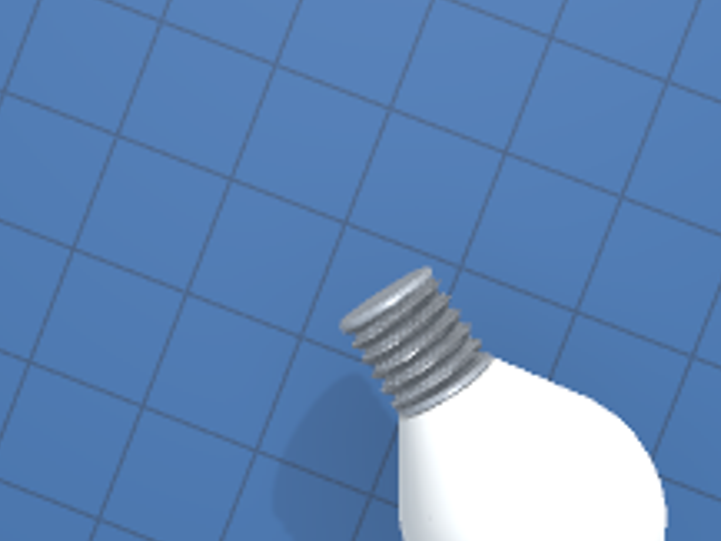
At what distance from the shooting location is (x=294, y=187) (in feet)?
0.981

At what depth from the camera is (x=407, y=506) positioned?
0.267 m

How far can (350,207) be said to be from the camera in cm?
30.1

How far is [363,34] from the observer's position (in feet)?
0.990

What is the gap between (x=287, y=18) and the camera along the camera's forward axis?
29.9 centimetres

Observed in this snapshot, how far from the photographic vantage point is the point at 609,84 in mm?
310

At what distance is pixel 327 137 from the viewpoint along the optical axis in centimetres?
30.0

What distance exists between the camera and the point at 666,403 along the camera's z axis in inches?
12.27

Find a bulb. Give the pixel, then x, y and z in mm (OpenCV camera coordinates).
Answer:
(506,476), at (30, 43, 251)
